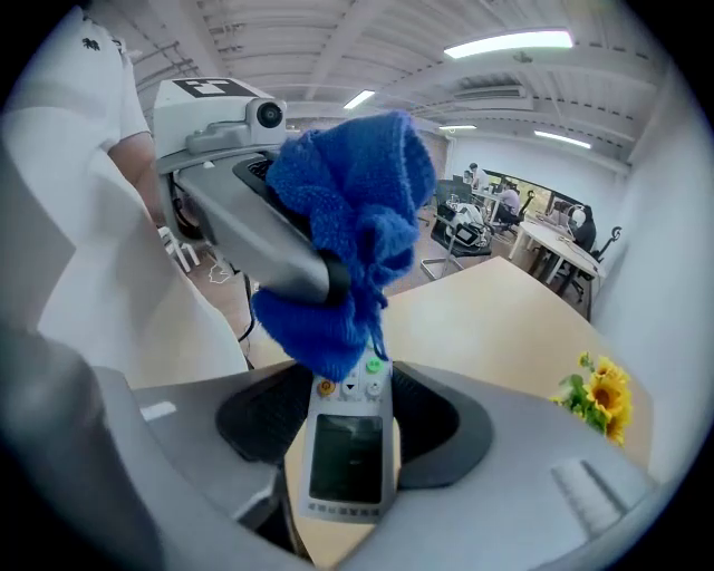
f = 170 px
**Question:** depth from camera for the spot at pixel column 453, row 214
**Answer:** Around 51.4 in

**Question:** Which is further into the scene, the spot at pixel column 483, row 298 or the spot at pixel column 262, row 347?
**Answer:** The spot at pixel column 483, row 298

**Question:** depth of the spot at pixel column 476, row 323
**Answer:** Around 14.4 in

